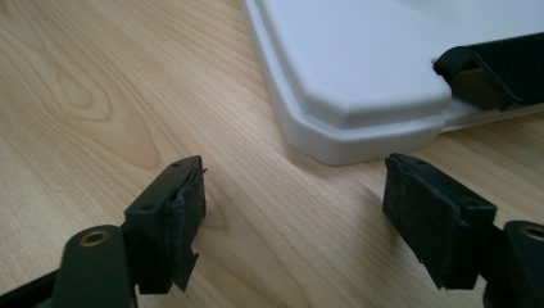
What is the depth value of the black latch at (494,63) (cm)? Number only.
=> 9.5
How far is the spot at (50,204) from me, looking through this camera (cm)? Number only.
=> 11.1
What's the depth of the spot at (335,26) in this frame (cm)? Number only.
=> 11.9
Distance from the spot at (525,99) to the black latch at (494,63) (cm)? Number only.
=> 1.5
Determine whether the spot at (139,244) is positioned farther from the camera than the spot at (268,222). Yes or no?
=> No.
